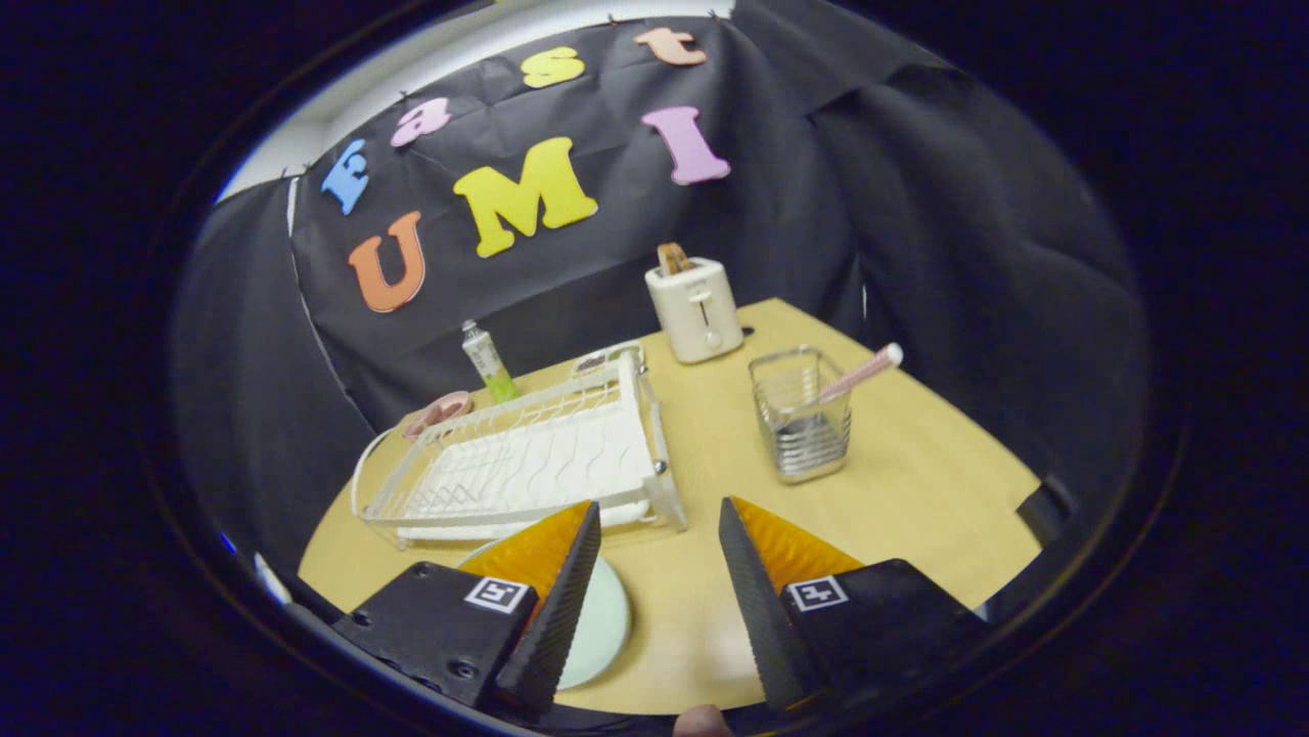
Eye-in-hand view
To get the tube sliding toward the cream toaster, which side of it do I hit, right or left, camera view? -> Left
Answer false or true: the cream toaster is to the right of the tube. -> True
